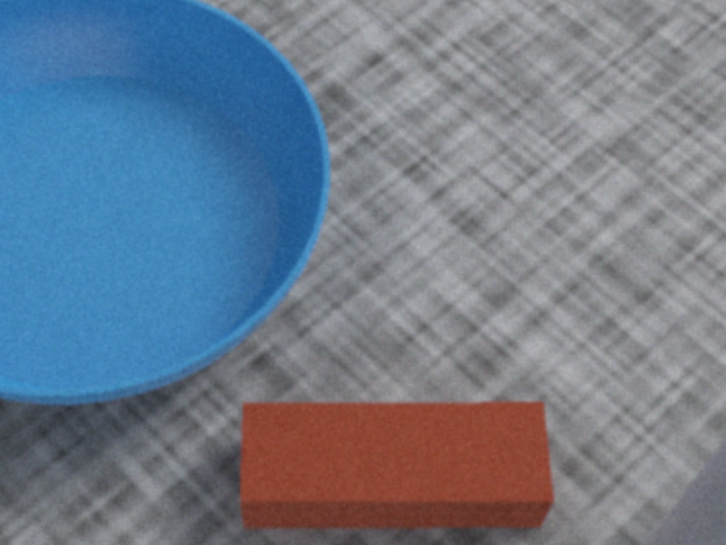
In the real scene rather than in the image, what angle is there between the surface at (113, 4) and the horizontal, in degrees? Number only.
73

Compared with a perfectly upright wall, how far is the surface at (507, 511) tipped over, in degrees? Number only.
1

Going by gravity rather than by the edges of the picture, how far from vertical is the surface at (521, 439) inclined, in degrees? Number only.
90

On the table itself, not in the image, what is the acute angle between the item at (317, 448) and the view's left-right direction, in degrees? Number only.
2

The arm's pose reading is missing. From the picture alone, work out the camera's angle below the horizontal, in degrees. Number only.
57

